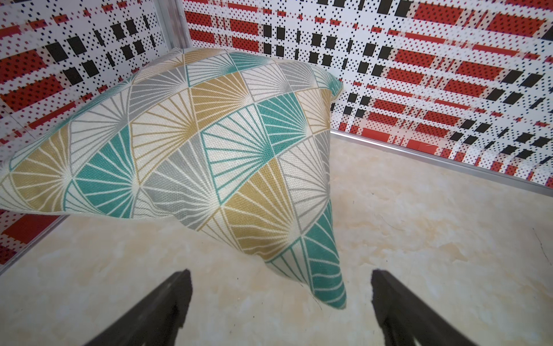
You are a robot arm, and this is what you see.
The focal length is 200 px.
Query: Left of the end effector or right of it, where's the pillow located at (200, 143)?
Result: Left, I think.
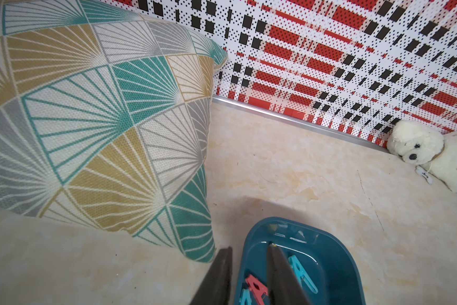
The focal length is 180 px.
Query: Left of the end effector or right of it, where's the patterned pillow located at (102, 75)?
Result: Left, I think.
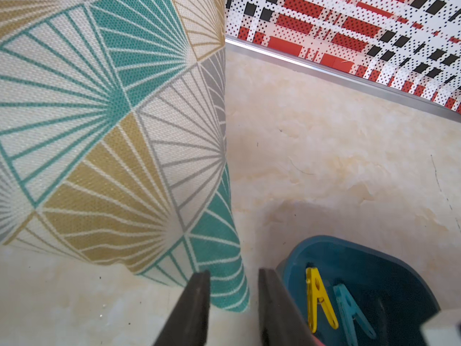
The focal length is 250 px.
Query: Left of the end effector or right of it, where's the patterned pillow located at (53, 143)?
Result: Left, I think.
